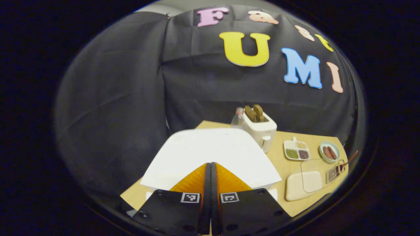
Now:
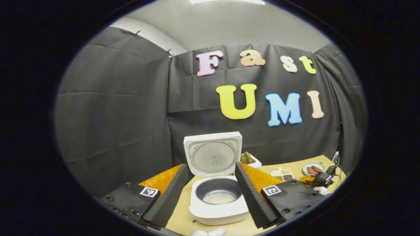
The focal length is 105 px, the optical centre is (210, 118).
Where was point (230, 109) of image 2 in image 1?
[237, 55]
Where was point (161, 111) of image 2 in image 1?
[154, 60]
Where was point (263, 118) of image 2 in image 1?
[278, 70]
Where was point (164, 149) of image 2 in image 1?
[157, 104]
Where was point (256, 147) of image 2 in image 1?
[268, 105]
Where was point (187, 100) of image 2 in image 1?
[184, 46]
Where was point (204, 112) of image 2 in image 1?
[204, 58]
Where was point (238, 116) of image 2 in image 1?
[247, 63]
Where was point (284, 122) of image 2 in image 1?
[303, 82]
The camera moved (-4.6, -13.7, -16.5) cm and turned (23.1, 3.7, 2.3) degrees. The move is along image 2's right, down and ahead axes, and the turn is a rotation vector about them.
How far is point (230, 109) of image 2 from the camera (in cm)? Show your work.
Same point in image 1: (237, 55)
Lens distortion: too large to triangulate
Estimated depth ≈ 89.3 cm
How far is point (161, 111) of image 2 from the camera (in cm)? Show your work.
Same point in image 1: (154, 60)
Lens distortion: too large to triangulate
Estimated depth ≈ 96.9 cm
